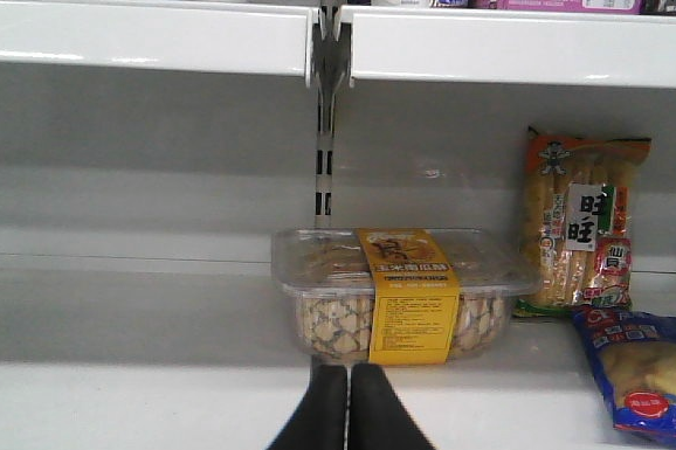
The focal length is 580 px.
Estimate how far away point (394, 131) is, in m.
0.643
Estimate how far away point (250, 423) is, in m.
0.451
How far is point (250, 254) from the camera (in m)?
0.704
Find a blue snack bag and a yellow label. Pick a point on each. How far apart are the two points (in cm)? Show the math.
Blue snack bag: pixel (659, 374), depth ≈ 46.8 cm
Yellow label: pixel (416, 298), depth ≈ 48.3 cm
Offset in the image plane ≈ 20.2 cm
Depth offset = 48.3 - 46.8 = 1.5 cm
Distance = sqrt(offset in the image plane^2 + depth offset^2) = sqrt(20.2^2 + 1.5^2) = 20.3 cm
